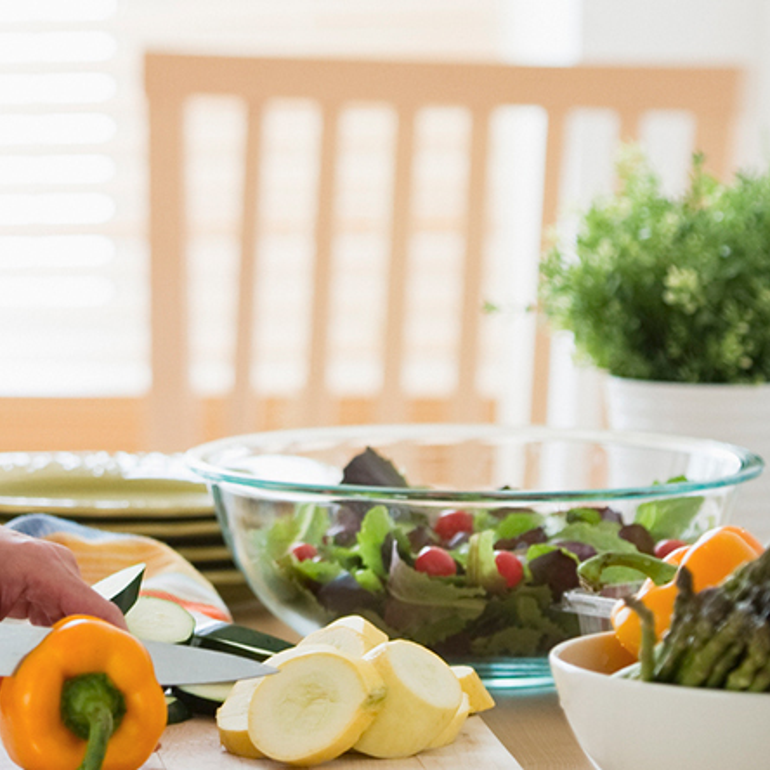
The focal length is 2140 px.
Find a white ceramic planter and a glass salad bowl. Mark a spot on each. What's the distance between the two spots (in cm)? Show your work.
White ceramic planter: at (736, 425), depth ≈ 132.0 cm
Glass salad bowl: at (458, 524), depth ≈ 105.9 cm
Offset in the image plane ≈ 21.7 cm
Depth offset = 132.0 − 105.9 = 26.1 cm
Straight-line distance = √(offset in the image plane² + depth offset²) = √(21.7² + 26.1²) = 33.9 cm
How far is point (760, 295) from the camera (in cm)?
130.7
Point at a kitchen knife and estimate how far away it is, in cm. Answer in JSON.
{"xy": [18, 640], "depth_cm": 89.6}
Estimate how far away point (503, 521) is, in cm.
105.7
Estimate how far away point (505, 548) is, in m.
1.05
